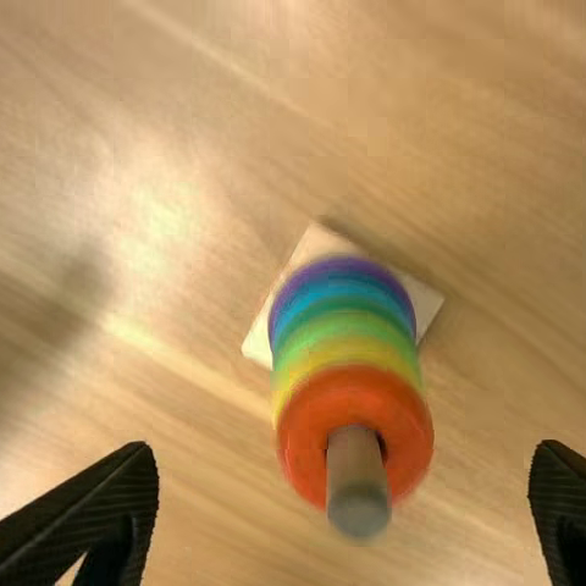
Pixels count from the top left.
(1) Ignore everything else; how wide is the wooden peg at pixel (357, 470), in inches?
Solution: 0.5 in.
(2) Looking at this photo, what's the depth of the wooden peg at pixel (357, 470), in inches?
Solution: 4.3 in.
